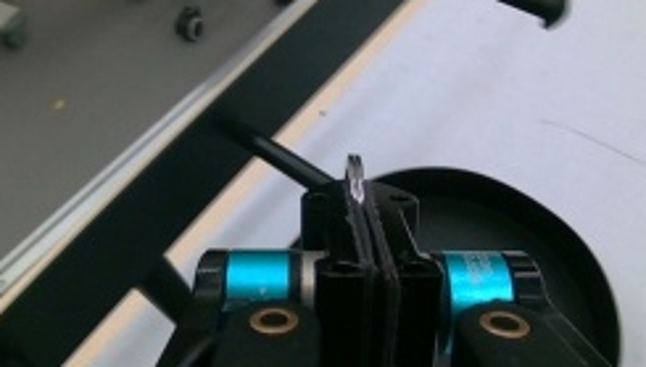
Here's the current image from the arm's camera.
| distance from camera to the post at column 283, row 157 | 0.126 meters. |
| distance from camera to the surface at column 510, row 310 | 0.076 meters. |
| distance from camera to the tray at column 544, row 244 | 0.287 meters. |
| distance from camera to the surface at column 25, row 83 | 1.302 meters. |
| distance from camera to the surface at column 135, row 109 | 1.239 meters. |
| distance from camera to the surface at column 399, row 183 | 0.297 meters. |
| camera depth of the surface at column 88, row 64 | 1.313 meters. |
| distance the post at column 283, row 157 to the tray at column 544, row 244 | 0.203 meters. |
